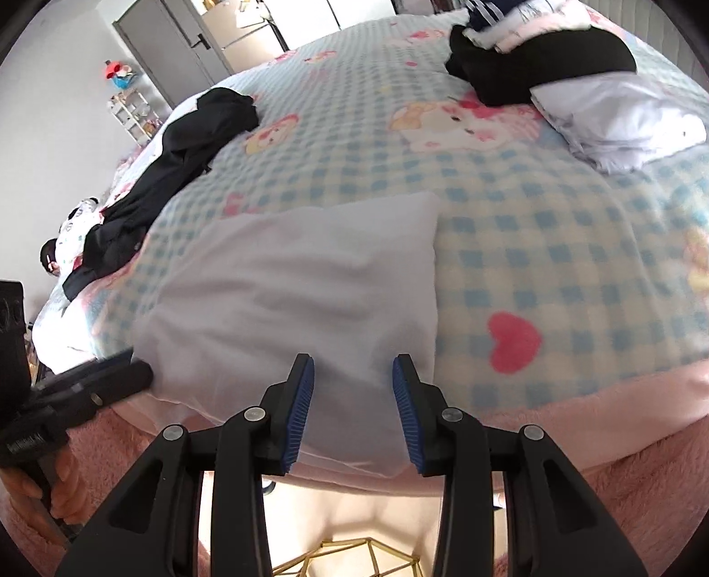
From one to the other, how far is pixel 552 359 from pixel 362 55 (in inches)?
29.88

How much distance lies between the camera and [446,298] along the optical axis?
15.7 centimetres

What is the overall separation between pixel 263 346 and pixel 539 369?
143mm

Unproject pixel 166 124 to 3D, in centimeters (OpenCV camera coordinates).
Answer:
(-96.4, -84.8, 99.8)

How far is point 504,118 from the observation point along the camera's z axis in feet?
0.811

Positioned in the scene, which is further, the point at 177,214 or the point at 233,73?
the point at 233,73

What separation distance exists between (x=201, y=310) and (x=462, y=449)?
0.476 ft

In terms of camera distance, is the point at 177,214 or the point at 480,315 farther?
the point at 177,214

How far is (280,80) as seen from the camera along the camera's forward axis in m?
0.651

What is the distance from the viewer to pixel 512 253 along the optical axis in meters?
0.154

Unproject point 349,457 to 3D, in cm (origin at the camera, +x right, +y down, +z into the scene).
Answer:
(-0.2, 7.6, 10.9)

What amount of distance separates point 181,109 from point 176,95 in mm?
1680

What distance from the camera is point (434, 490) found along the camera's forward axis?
130mm

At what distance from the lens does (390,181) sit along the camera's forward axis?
0.225m

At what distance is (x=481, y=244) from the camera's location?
0.166 metres

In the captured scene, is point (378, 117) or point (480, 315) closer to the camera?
point (480, 315)

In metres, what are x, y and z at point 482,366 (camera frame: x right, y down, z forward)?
(0.068, 0.041, 0.133)

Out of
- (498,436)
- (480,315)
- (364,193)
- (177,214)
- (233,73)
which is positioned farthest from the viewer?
(233,73)

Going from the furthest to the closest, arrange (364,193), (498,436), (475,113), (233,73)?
(233,73) > (475,113) > (364,193) > (498,436)

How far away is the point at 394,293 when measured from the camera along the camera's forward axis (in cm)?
13.1

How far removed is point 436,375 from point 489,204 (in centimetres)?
12.5

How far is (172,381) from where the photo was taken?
4.86 inches

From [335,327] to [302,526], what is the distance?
680 mm
